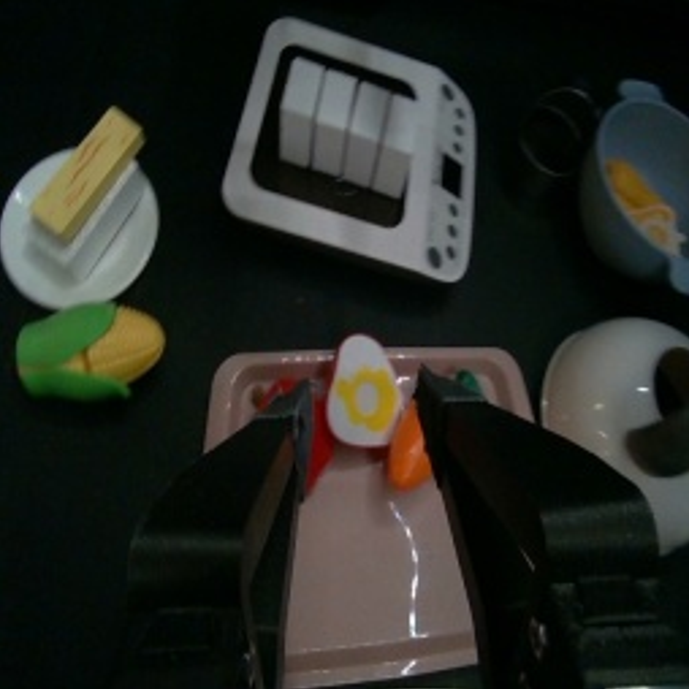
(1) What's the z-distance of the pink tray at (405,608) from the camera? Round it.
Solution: 10 in
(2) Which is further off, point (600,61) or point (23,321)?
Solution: point (600,61)
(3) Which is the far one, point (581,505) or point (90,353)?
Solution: point (90,353)
